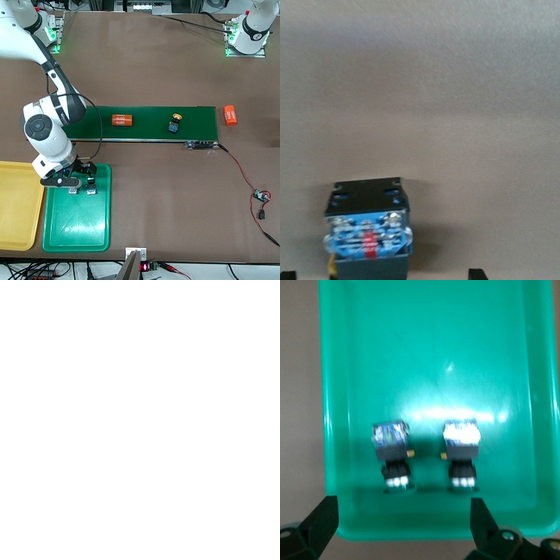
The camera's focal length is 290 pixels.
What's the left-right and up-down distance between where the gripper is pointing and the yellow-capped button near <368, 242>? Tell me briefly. Approximately 0.1 in left and 1.3 in up.
